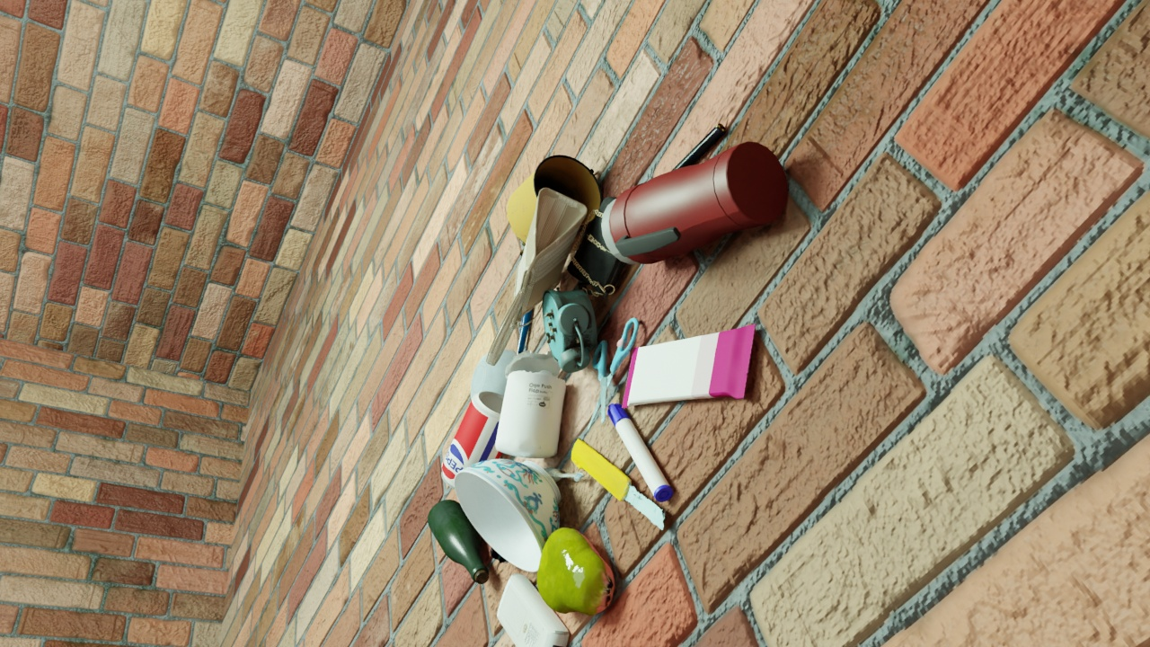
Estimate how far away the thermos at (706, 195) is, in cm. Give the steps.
Edges: (603, 238), (785, 173)
Physical size parallel to the image plane ≈ 19.2 cm
Size in pixels = √((785 − 603)² + (238 − 173)²) = 193 px
Focal length ≈ 820 px
Depth = focal length × physical size / size in pixels = 820 × 19.2 / 193 = 81.6 cm
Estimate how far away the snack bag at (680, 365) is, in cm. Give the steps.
Edges: (628, 370), (750, 361)
Physical size parallel to the image plane ≈ 12.1 cm
Size in pixels = √((750 − 628)² + (370 − 361)²) = 122 px
Depth = focal length × physical size / size in pixels = 820 × 12.1 / 122 = 81.3 cm
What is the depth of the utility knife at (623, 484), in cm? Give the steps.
Edges: (572, 447), (664, 520)
Physical size parallel to the image plane ≈ 12.5 cm
Size in pixels = √((664 − 572)² + (520 − 447)²) = 117 px
Depth = focal length × physical size / size in pixels = 820 × 12.5 / 117 = 87.6 cm
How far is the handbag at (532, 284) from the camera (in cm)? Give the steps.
Edges: (549, 187), (493, 365)
Physical size parallel to the image plane ≈ 22.9 cm
Size in pixels = √((549 − 493)² + (365 − 187)²) = 187 px
Depth = focal length × physical size / size in pixels = 820 × 22.9 / 187 = 100.4 cm
